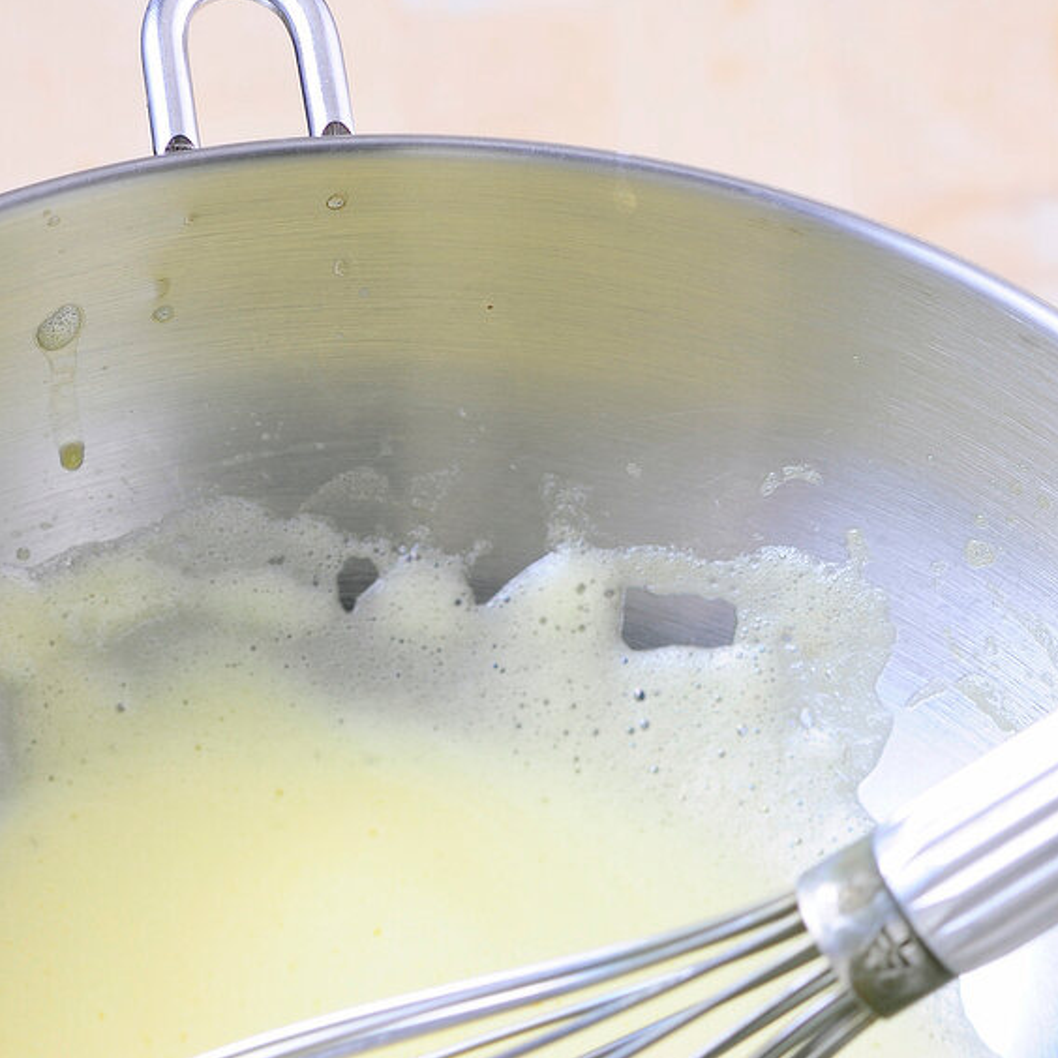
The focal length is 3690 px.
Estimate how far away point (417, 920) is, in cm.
66.2
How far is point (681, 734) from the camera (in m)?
0.668
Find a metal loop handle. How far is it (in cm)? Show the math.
Pixel: (286, 10)
Opposite edges: (141, 44), (340, 42)
Size in the image = √((340 - 141)² + (44 - 42)²) = 199 px
True size ≈ 3.2 cm
Distance from the camera = focal length × true size / size in the image = 3690 × 3.2 / 199 = 59.3 cm
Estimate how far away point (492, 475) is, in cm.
65.8
